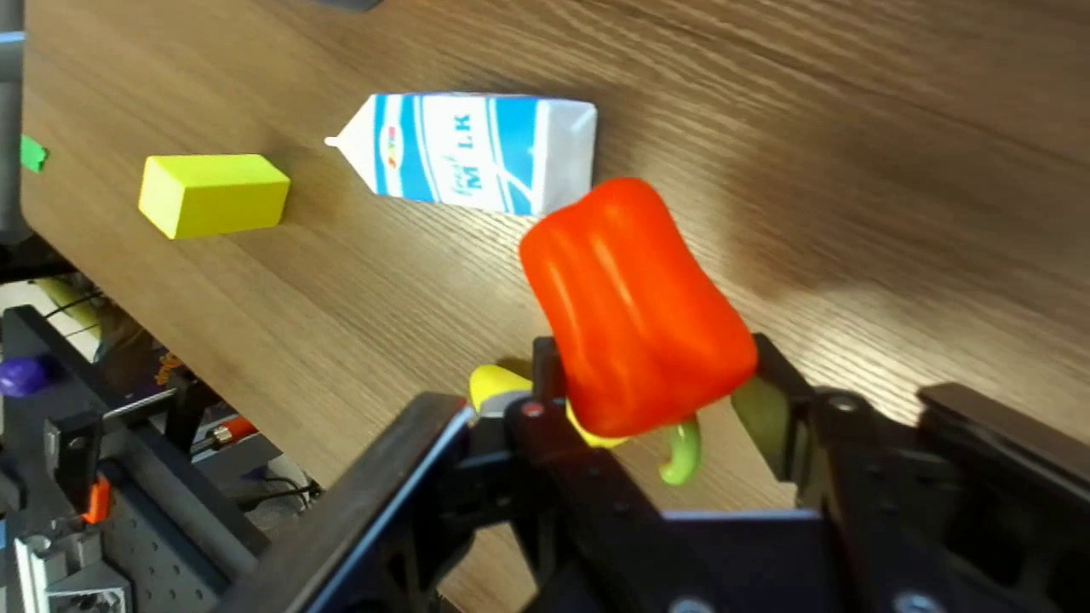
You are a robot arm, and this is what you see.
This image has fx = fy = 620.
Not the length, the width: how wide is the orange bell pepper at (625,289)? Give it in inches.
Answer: 1.5 inches.
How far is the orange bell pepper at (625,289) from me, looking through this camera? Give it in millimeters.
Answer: 145 millimeters.
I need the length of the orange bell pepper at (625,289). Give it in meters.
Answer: 0.057 meters.
